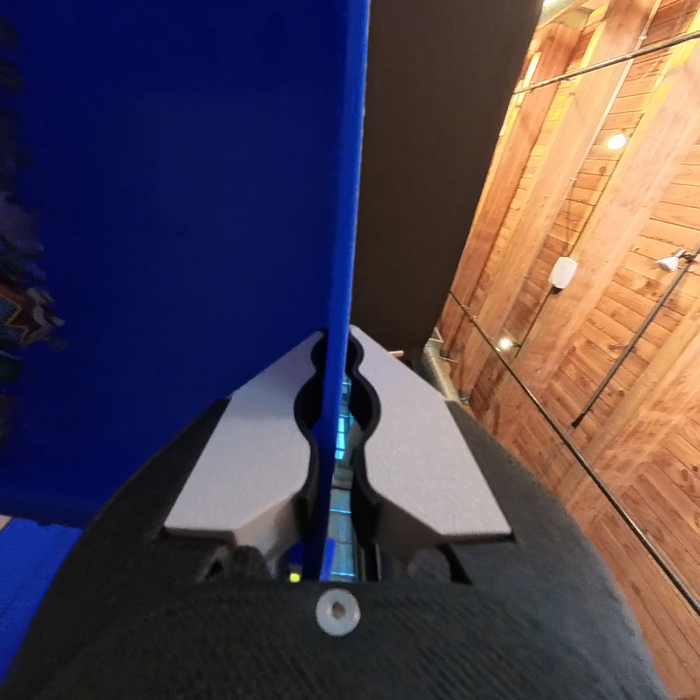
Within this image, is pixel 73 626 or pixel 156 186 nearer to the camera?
pixel 73 626

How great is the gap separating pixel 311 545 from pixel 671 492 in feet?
10.63

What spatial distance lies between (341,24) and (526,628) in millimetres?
219

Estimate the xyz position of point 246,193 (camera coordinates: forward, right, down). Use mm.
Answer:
(175, -50, -75)

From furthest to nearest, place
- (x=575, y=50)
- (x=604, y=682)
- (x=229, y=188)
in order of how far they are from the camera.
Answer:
1. (x=575, y=50)
2. (x=229, y=188)
3. (x=604, y=682)

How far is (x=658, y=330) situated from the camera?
9.021ft

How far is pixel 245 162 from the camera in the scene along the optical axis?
0.17 metres

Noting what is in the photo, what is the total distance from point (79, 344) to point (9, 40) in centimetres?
14.1

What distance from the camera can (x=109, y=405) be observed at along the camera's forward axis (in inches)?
7.39

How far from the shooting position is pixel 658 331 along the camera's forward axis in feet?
8.98

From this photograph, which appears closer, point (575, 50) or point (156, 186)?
point (156, 186)

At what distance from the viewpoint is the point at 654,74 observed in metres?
3.25

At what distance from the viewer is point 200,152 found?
0.17 m

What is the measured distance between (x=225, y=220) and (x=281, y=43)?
0.08m

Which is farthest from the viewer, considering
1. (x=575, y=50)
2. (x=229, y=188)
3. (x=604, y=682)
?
(x=575, y=50)

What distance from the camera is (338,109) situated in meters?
0.17

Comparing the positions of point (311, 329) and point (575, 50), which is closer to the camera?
point (311, 329)

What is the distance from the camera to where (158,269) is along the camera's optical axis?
18.2cm

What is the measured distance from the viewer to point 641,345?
2.86m

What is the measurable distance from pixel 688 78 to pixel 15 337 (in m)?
3.86

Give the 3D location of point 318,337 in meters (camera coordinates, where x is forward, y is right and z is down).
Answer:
(0.122, -0.011, -0.004)

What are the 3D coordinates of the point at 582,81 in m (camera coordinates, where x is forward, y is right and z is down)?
(3.608, 2.193, -2.536)

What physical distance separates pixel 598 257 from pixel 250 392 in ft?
12.43
